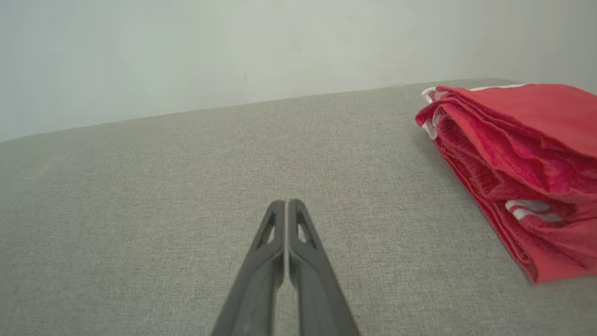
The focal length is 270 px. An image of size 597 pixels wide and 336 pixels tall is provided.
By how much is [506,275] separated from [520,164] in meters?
0.07

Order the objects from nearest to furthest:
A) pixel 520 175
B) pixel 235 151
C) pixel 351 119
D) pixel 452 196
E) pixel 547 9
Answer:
pixel 520 175
pixel 452 196
pixel 235 151
pixel 351 119
pixel 547 9

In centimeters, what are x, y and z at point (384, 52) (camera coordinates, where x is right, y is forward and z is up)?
(17.4, 57.5, 23.2)

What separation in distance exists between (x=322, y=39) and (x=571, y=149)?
49.8 cm

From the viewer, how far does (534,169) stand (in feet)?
0.53

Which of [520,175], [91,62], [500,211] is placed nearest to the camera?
[520,175]

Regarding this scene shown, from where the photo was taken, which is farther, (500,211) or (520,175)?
(500,211)

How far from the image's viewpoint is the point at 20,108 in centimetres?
65.2

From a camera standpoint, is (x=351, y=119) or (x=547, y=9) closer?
(x=351, y=119)

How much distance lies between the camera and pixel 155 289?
0.18m

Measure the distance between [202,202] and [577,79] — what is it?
2.632 ft

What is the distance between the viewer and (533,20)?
0.53m

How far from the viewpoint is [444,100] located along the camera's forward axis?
0.724ft

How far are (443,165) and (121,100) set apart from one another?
68.8cm

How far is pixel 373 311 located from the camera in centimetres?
15.6

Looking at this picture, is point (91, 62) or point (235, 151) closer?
point (235, 151)

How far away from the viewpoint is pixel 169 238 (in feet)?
0.71

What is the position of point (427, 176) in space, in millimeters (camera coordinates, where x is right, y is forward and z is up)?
(115, 241, -8)

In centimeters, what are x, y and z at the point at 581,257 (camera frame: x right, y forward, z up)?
(16.8, 14.9, -5.2)

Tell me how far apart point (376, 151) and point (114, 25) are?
23.28 inches

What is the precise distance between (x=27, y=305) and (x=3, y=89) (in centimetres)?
72.3

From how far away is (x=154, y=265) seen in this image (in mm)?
198

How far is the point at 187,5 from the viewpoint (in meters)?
0.54
